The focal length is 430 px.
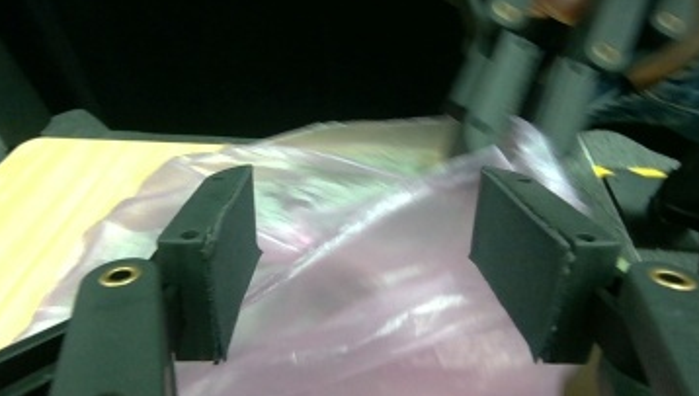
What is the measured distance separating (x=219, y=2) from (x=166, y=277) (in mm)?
1096

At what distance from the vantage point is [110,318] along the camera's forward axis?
0.061 m

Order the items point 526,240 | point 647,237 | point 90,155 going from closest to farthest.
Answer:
point 526,240 → point 90,155 → point 647,237

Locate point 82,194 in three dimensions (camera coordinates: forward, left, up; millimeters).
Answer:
(473, 307, 4)

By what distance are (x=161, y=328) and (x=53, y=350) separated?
0.024m

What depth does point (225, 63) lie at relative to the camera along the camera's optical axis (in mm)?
1133

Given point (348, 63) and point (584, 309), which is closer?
point (584, 309)

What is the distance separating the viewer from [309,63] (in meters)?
1.098

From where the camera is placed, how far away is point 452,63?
1.046 meters

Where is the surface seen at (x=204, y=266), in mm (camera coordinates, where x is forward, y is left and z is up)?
(76, 27, -12)

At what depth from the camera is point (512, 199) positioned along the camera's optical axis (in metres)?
0.093

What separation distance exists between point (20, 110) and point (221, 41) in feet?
2.454

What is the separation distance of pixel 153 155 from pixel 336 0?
645 mm

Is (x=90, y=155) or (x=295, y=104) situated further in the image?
(x=295, y=104)

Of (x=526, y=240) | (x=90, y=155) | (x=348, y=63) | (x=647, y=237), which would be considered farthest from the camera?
(x=647, y=237)

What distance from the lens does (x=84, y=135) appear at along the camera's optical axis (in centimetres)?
138.7

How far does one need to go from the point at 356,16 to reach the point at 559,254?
1020mm

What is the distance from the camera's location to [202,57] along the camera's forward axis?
44.53 inches

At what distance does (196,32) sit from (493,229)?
45.37 inches

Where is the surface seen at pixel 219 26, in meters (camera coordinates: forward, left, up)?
(1.055, 0.330, 0.437)

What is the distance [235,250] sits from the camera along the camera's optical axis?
93 mm

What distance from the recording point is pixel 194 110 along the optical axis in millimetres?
1270

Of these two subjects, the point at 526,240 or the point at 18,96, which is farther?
the point at 18,96
